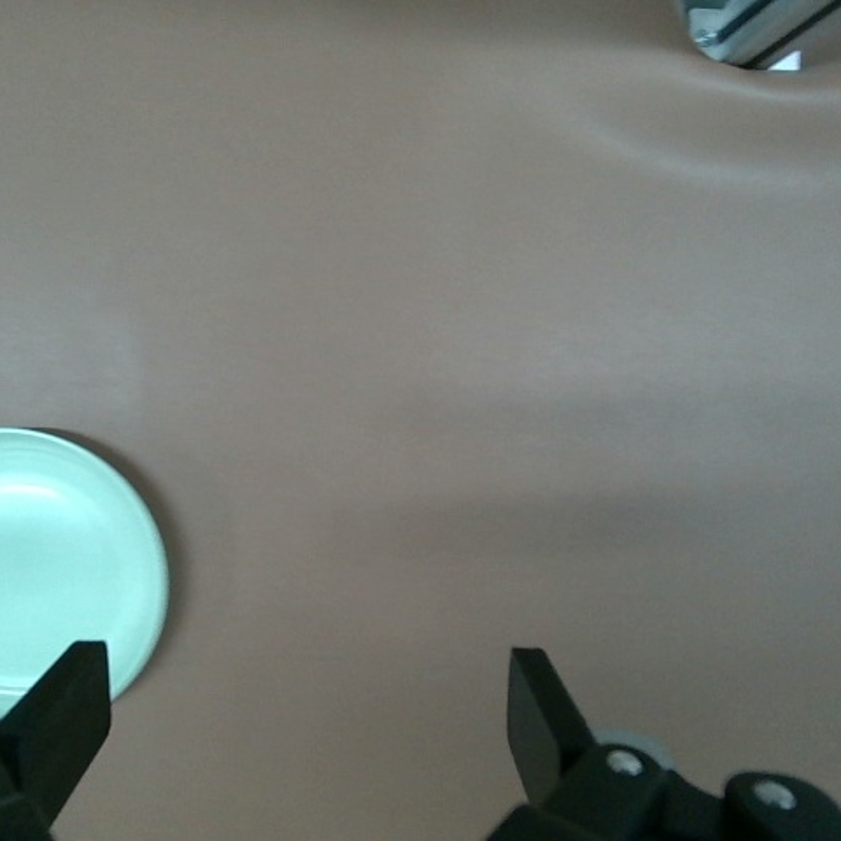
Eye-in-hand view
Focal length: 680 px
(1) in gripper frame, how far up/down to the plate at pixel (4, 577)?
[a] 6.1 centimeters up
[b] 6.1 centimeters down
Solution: b
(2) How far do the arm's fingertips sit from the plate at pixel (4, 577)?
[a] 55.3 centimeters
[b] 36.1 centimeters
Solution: b
